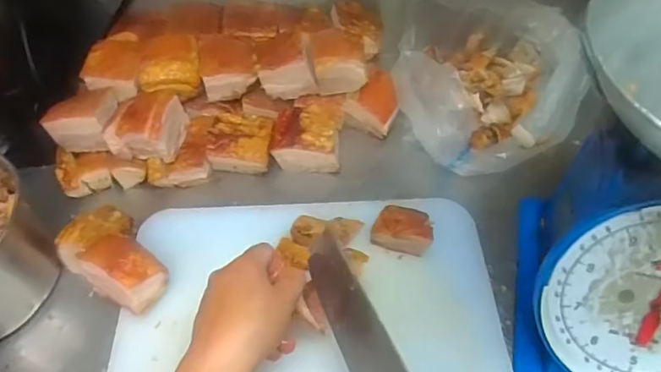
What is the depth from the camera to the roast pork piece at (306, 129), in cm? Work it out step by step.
Edge pixels: (307, 96), (306, 171)
Real span across the view ≈ 10.4 cm
Apparent span = √((307 − 306)² + (171 − 96)²) = 75 px
Focal length ≈ 500 px
Depth = focal length × real span / apparent span = 500 × 10.4 / 75 = 69.3 cm
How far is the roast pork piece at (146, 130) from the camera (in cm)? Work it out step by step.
Edge pixels: (103, 131), (186, 131)
Real span across the view ≈ 10.5 cm
Apparent span = 186 − 103 = 83 px
Depth = focal length × real span / apparent span = 500 × 10.5 / 83 = 63.3 cm
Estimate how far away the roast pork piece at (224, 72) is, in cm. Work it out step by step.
Edge pixels: (224, 33), (224, 100)
Real span across the view ≈ 9.2 cm
Apparent span = 100 − 33 = 67 px
Depth = focal length × real span / apparent span = 500 × 9.2 / 67 = 68.7 cm
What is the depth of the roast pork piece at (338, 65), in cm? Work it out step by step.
Edge pixels: (334, 27), (334, 94)
Real span across the view ≈ 9.2 cm
Apparent span = 94 − 27 = 67 px
Depth = focal length × real span / apparent span = 500 × 9.2 / 67 = 68.7 cm
